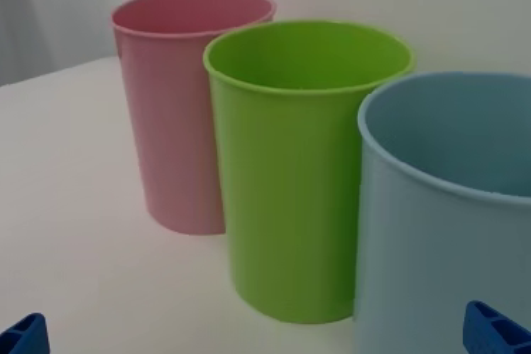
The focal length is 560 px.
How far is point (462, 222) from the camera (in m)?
0.27
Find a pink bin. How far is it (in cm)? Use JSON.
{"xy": [179, 121], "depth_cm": 52.3}
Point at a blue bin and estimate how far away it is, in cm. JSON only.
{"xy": [463, 276], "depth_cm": 29.0}
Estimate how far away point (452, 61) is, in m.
0.53
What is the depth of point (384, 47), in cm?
47.1
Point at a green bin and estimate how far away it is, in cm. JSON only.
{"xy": [293, 177], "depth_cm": 40.5}
